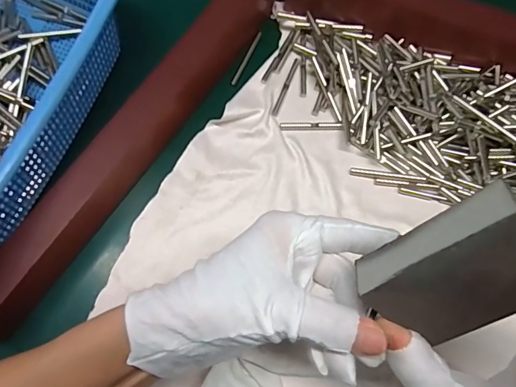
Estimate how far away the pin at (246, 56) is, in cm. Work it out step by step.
Edges: (261, 31), (232, 85)
True size ≈ 5.0 cm
Apparent size = √((261 - 232)² + (85 - 31)²) = 61 px
Focal length ≈ 400 px
Depth = focal length × true size / apparent size = 400 × 5.0 / 61 = 32.8 cm
